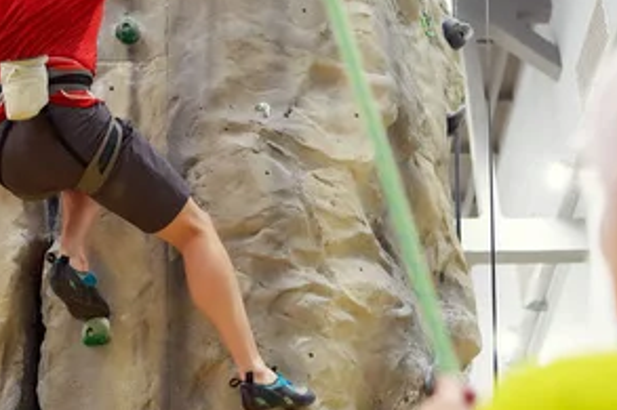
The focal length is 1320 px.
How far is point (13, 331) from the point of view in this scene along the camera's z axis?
111 inches

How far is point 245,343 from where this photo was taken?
261 centimetres

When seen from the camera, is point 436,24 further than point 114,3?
Yes

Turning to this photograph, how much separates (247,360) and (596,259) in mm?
6475

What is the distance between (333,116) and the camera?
3012 millimetres

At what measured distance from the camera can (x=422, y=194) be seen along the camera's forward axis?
126 inches

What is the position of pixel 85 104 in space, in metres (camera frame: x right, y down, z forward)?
(-0.42, -0.19, 2.52)

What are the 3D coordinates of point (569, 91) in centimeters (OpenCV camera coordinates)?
(183, -80, 924)

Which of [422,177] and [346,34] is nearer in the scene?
[346,34]

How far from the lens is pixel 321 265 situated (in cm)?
286

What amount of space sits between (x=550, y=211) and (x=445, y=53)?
20.1 ft

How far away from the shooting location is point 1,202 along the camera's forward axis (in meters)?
2.92

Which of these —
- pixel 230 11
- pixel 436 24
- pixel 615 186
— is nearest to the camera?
pixel 615 186

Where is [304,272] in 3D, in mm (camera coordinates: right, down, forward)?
(-9, 144, 2830)

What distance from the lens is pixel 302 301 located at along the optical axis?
9.19 ft

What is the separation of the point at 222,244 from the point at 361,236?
361 mm

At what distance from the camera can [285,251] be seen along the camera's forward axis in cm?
282

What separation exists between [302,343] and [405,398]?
29cm

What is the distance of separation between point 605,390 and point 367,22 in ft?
8.12

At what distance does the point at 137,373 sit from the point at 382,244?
2.13 feet

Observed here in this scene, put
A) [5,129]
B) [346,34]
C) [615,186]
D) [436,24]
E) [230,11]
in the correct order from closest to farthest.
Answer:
[615,186]
[346,34]
[5,129]
[230,11]
[436,24]

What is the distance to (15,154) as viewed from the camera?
251 centimetres

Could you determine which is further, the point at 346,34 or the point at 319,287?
the point at 319,287
